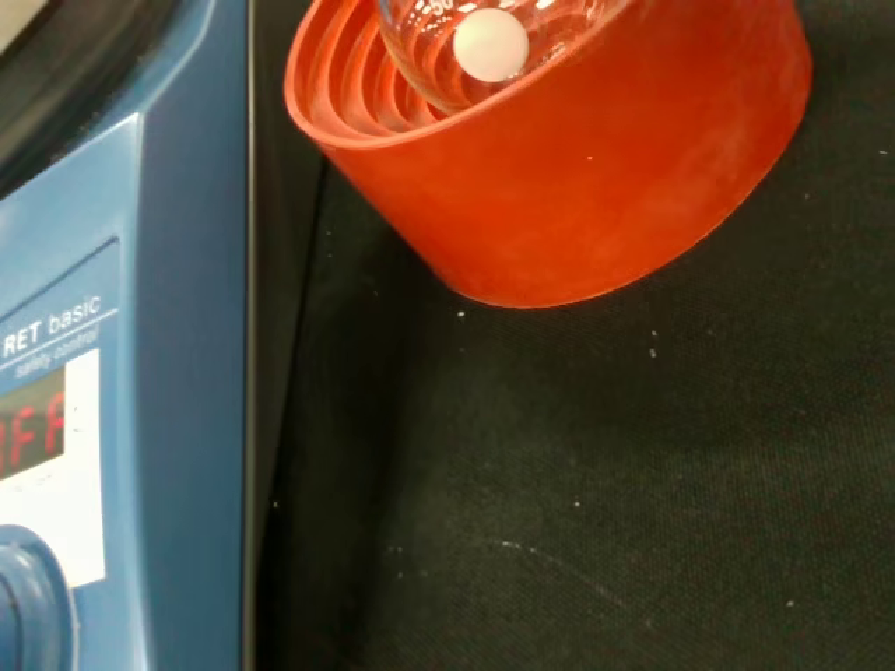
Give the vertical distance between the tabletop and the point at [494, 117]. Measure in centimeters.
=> 4.6
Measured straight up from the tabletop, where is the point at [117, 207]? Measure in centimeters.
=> 5.8
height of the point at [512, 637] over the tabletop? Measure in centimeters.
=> 0.0
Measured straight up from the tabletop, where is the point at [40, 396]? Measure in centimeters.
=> 4.9
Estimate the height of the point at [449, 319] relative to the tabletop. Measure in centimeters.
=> 0.0
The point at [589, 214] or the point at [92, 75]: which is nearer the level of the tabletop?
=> point at [589, 214]
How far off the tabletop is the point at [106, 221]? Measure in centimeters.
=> 5.8
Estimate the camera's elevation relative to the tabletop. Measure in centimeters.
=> 12.0
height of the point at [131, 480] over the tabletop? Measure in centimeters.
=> 4.2
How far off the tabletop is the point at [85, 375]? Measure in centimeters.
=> 4.9
